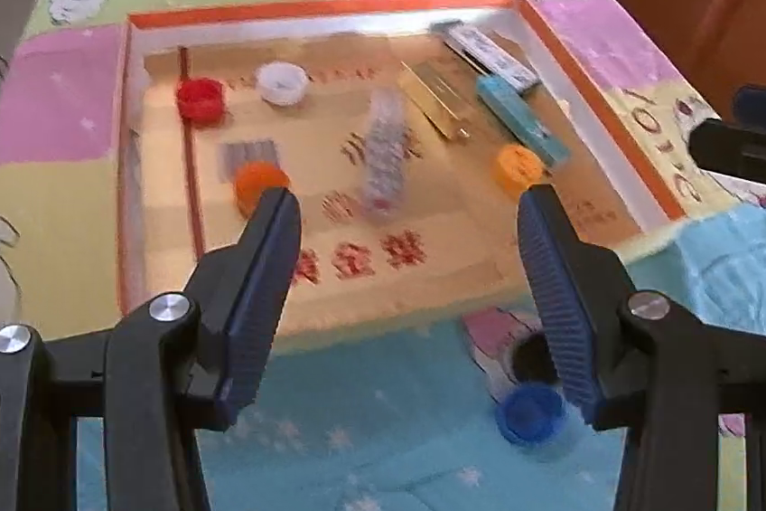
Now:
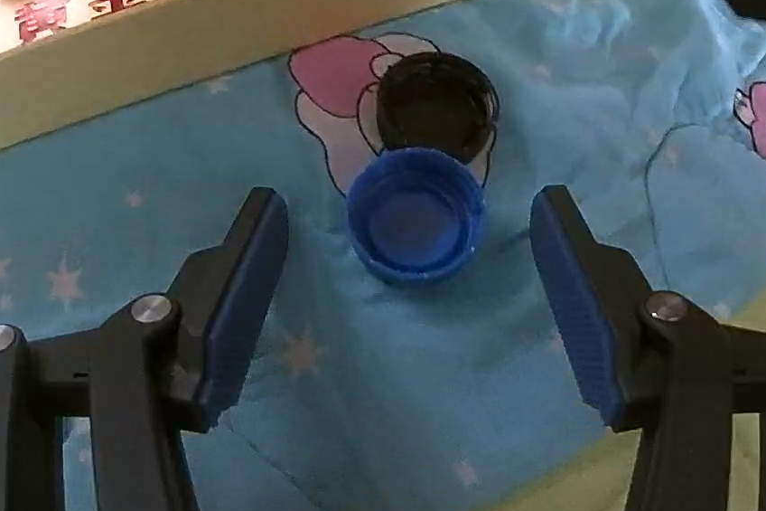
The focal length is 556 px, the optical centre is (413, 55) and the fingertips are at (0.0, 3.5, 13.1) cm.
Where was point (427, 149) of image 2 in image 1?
[539, 383]
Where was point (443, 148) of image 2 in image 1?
[545, 381]
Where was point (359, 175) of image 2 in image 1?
[508, 394]
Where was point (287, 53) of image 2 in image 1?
[463, 318]
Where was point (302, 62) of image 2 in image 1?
[471, 324]
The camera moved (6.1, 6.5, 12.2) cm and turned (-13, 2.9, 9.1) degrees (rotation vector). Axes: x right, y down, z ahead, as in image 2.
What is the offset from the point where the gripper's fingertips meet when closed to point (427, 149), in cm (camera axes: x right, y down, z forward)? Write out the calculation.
Same point in image 1: (539, 383)
Lens distortion: too large to triangulate
Estimated depth ≈ 12.1 cm
Right of the camera = (x - centre x) × depth / focal length = (427 - 413) × 12.1 / 556 = 0.3 cm
Down from the camera = (y - centre y) × depth / focal length = (149 - 55) × 12.1 / 556 = 2.0 cm
From the fingertips = (right, down, depth) - fingertips = (0.3, 2.0, 12.1) - (0.0, 3.5, 13.1) = (0.3, -1.5, -1.0) cm
Would the fingertips close on that exact spot? maybe
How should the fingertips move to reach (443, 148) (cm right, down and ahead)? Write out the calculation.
Same point in image 1: (545, 381)
Lens distortion: too large to triangulate
Estimated depth ≈ 13.4 cm
Right of the camera = (x - centre x) × depth / focal length = (443 - 413) × 13.4 / 556 = 0.7 cm
Down from the camera = (y - centre y) × depth / focal length = (148 - 55) × 13.4 / 556 = 2.2 cm
From the fingertips = (right, down, depth) - fingertips = (0.7, 2.2, 13.4) - (0.0, 3.5, 13.1) = (0.7, -1.3, 0.3) cm
Would the fingertips close on that exact spot? maybe
